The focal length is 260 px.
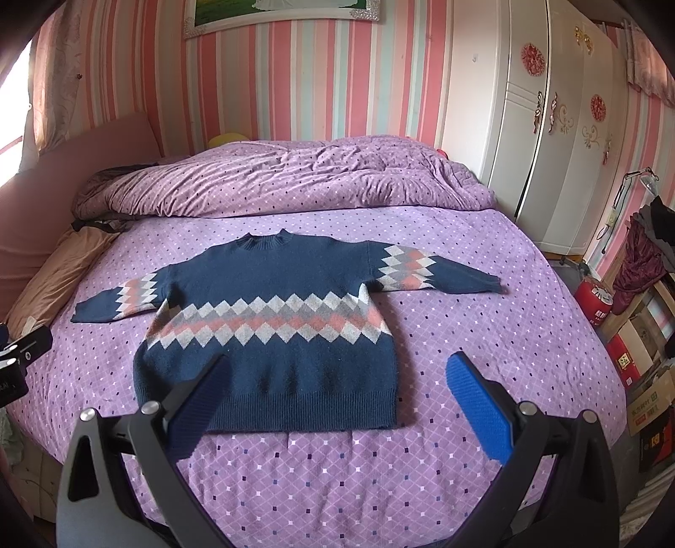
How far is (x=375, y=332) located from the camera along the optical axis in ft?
1.750

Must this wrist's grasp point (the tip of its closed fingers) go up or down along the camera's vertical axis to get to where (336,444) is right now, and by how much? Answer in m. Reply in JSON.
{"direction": "down", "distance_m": 0.235}

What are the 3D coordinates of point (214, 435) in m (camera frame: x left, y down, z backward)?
(0.212, 0.273, -0.352)

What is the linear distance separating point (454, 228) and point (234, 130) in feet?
5.258

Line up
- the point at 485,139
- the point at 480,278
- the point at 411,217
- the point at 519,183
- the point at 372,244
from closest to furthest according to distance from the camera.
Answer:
the point at 480,278, the point at 372,244, the point at 411,217, the point at 485,139, the point at 519,183

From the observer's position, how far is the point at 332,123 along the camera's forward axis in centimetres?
158.6

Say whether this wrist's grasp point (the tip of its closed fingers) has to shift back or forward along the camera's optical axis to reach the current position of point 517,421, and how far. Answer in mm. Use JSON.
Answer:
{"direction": "back", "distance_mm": 67}

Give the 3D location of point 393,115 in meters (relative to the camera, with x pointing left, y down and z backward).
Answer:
(-0.394, -1.140, -1.549)

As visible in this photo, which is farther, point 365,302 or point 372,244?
point 372,244

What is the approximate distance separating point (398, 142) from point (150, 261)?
4.629 feet

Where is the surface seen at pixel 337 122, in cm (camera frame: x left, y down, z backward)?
(0.4, -107.1, -158.3)

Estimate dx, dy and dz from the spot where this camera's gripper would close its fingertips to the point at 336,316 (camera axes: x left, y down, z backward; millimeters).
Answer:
(4, 51, -439)

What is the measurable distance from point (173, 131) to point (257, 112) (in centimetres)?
70.3

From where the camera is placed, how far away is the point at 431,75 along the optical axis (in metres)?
1.330

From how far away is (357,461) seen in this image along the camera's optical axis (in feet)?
1.108

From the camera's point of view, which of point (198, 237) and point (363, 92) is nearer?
point (198, 237)

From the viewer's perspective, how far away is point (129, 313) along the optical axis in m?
0.529

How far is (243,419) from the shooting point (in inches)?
14.57

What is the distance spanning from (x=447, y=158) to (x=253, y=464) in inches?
75.89

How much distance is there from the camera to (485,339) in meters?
0.526

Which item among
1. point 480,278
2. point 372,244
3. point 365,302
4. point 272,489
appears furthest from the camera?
point 372,244

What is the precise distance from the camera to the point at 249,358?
47.0 cm

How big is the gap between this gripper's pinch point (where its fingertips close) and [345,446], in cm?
33.0

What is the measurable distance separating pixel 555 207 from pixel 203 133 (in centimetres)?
263.3

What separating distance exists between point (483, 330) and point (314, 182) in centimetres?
77.3

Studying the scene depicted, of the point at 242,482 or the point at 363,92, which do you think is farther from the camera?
the point at 363,92

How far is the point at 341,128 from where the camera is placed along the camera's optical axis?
63.39 inches
